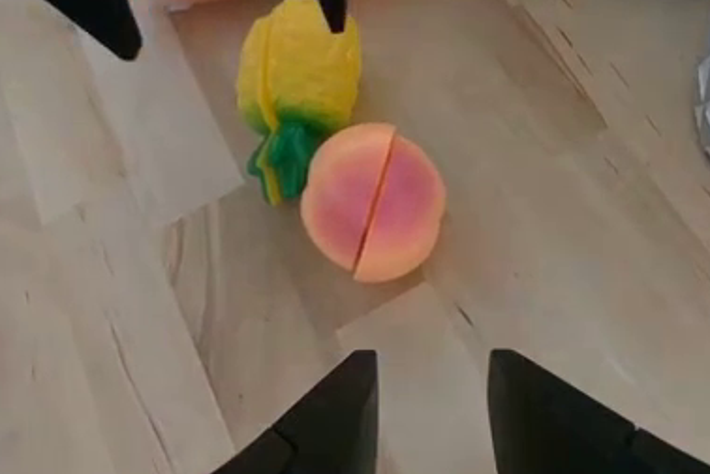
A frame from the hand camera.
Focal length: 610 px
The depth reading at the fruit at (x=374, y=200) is 0.199 metres.
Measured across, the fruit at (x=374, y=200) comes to 0.050 metres.
